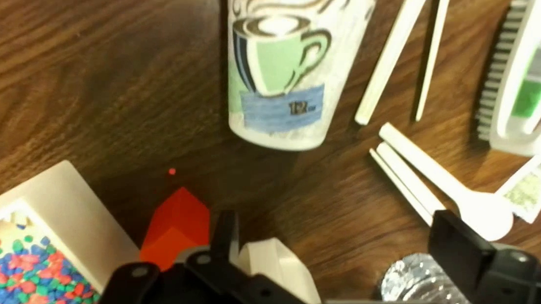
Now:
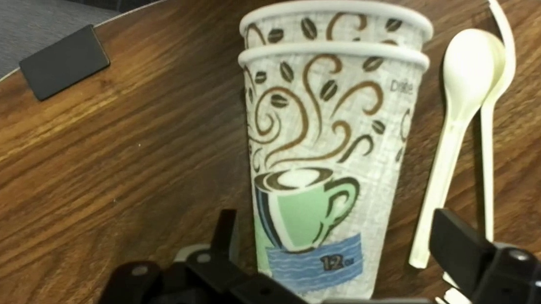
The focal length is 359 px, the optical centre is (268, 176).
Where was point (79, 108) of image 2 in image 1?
out of view
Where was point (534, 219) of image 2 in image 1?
[460, 89]
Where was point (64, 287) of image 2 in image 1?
[33, 121]
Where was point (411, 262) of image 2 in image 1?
[356, 118]
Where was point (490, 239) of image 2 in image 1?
[423, 102]
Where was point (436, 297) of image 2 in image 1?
[370, 149]
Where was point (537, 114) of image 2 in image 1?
out of view
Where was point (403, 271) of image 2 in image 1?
[348, 126]
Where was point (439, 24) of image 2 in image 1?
out of view
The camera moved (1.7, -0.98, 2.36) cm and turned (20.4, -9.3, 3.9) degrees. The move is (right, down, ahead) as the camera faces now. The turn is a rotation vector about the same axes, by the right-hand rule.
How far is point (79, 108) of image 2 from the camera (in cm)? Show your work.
Match in image 1: out of view, so can't triangulate
Depth by eye ≈ 22.2 cm
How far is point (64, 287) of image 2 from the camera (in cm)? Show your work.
Match in image 1: (33, 121)
Lens distortion: small
With the camera's turn undone = (33, 121) rotated by (-20.4, 9.3, -3.9) degrees = (107, 263)
Shift in x = 107 - 64 = 43 px
Pixels from centre = 107 - 268 = -161 px
Depth = (focal length · move right - pixels from centre · move ahead) / shift = (359 · 1.7 - (-161) · 2.36) / 43 = (610.3 - (-379.96)) / 43 = 990.26 / 43 = 23.0 cm
